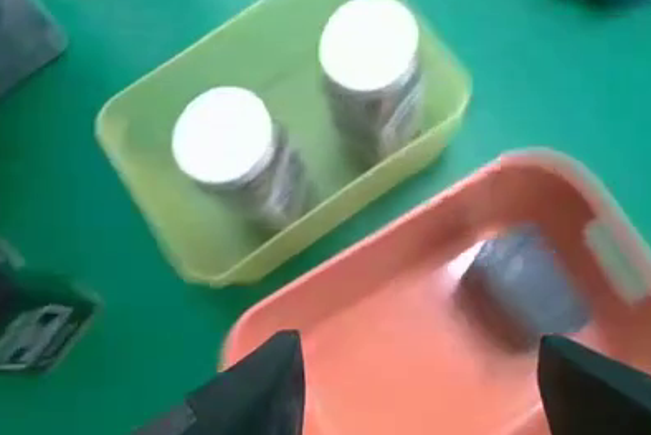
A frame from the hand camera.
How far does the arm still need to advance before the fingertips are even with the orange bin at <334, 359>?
around 19.7 centimeters

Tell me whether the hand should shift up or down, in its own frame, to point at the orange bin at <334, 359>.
down

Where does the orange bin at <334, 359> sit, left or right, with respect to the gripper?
left

